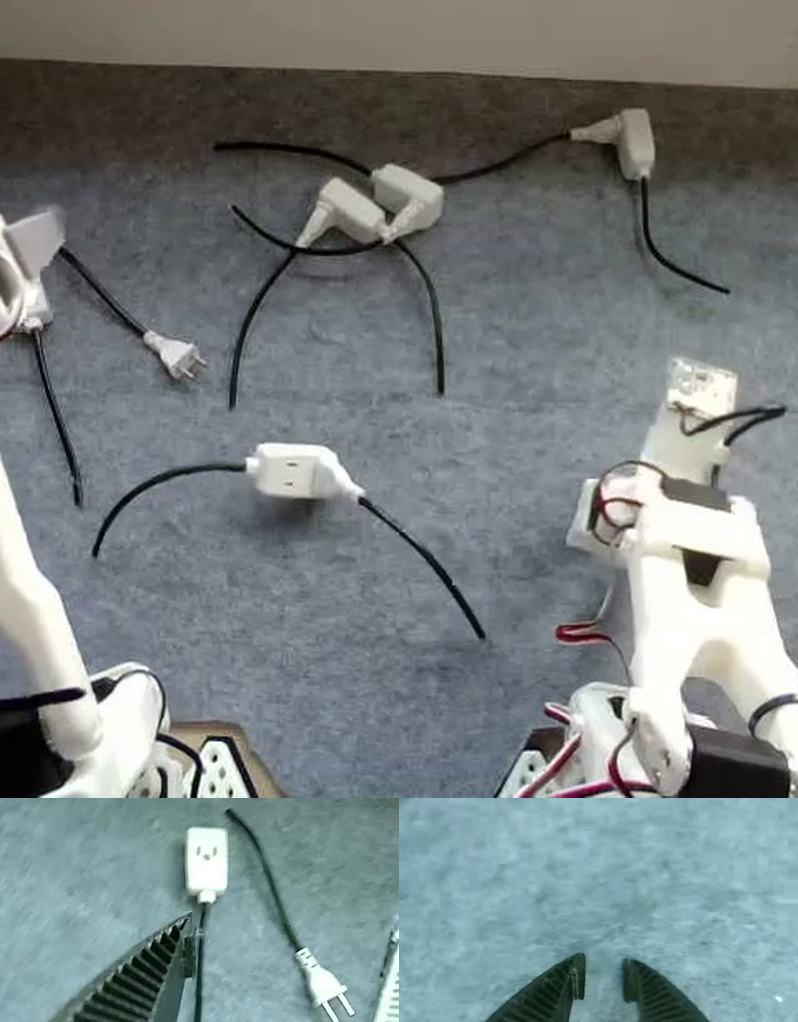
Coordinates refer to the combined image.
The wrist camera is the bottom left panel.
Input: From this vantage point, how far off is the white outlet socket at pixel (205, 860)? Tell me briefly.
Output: Estimated at 0.285 m.
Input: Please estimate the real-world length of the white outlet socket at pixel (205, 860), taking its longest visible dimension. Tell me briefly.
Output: Around 0.053 m, longest side.
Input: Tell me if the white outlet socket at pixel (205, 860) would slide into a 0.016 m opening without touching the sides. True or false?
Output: false
